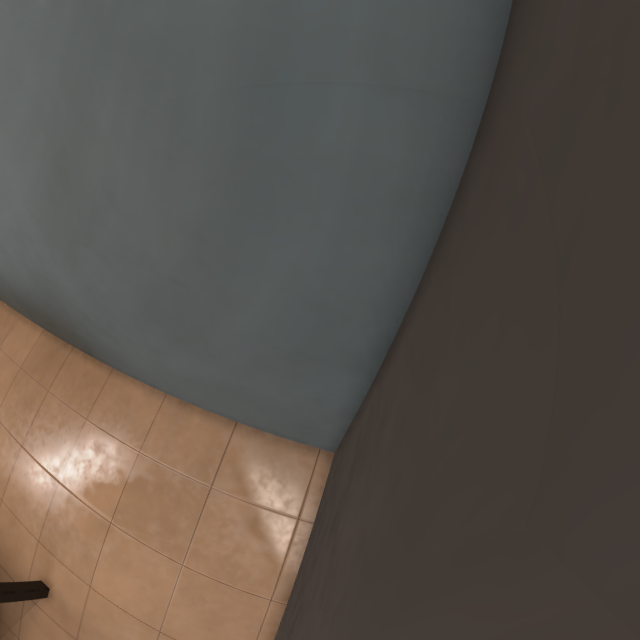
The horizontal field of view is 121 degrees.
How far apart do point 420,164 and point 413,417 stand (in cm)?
16.6

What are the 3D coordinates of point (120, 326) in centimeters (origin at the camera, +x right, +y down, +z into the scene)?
(-47.0, 1.5, 60.8)

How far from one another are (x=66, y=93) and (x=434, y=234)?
39.2cm

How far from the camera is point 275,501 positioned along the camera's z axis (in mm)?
835

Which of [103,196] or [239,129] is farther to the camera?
[103,196]

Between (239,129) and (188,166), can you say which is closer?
(239,129)

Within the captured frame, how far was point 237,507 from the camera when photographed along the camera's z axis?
812 mm

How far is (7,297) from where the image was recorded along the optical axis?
1.006 m

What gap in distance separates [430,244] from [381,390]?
0.175 metres

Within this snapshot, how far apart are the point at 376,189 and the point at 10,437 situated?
5.515 feet

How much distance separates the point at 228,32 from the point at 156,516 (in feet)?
3.784

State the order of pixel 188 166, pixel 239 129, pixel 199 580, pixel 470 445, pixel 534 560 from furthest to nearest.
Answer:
pixel 199 580, pixel 188 166, pixel 239 129, pixel 470 445, pixel 534 560

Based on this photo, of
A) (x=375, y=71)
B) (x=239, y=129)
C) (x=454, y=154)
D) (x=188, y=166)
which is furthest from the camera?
(x=188, y=166)

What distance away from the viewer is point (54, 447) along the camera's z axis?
81.5 centimetres

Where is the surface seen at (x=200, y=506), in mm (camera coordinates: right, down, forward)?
(-386, 603, 799)

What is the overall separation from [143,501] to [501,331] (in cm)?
113.2

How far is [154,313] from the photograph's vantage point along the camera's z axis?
0.488 meters

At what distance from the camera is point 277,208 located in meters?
0.247

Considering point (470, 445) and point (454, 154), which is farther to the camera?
point (454, 154)

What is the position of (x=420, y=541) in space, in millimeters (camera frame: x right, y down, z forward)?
(39, 86, 91)

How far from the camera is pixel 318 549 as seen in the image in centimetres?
41.5

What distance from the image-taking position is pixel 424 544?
87 mm

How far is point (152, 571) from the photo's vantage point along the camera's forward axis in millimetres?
636
